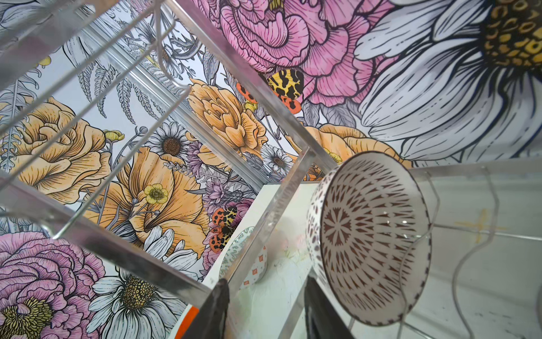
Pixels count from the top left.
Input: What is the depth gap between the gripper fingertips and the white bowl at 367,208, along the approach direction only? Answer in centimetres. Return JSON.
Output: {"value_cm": 8.9}
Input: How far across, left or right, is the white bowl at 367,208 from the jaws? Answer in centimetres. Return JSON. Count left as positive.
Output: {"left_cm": -10.1}
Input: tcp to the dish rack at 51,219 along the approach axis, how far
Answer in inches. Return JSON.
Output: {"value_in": 1.0}
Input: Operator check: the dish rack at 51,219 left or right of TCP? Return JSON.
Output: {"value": "left"}
